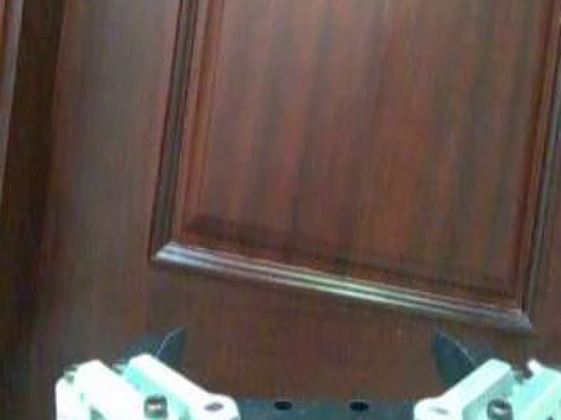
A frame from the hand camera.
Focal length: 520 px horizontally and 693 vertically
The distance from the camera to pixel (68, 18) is 0.525 metres.
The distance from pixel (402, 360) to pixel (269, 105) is 0.264 metres.
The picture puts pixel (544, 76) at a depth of 0.577 metres.
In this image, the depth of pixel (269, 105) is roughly 0.554 metres.
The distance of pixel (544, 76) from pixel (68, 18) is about 0.530 metres.
